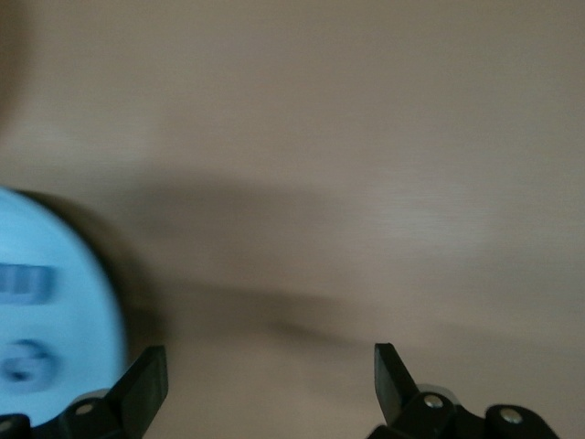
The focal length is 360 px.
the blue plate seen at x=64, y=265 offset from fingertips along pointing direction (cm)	5.4
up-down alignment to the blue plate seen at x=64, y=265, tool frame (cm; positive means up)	2.7
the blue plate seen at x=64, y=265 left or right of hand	left
